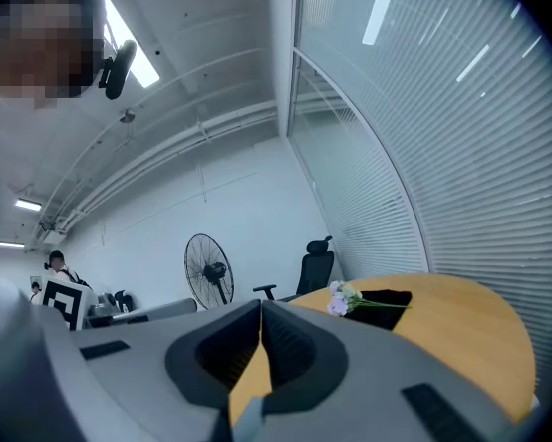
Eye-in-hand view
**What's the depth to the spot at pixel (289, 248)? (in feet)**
6.0 feet

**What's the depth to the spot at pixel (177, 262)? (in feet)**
5.8 feet

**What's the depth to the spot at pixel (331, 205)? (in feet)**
4.8 feet

